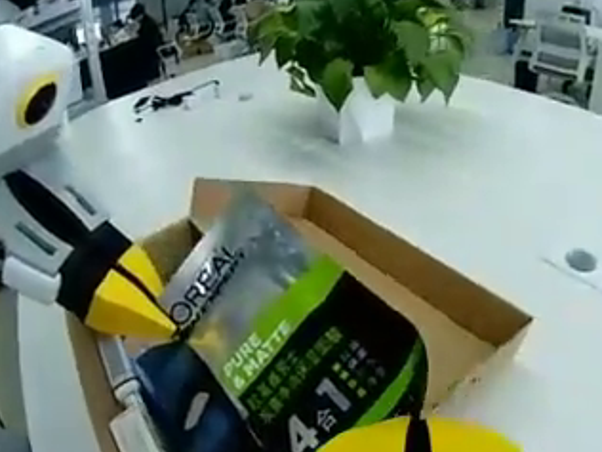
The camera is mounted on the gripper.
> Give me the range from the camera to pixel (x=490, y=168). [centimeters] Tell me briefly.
The camera sees pixel (x=490, y=168) at a depth of 57.3 centimeters.
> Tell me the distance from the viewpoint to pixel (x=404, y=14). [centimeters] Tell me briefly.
From where the picture was taken, pixel (x=404, y=14) is about 55.3 centimeters away.
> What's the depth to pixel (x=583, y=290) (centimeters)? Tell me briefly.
In camera coordinates, pixel (x=583, y=290) has a depth of 33.5 centimeters.
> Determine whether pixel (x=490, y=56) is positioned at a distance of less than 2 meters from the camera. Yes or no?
No.
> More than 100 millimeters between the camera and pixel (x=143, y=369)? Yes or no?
Yes.
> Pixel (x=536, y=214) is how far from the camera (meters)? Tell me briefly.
The camera sees pixel (x=536, y=214) at a depth of 0.458 meters.
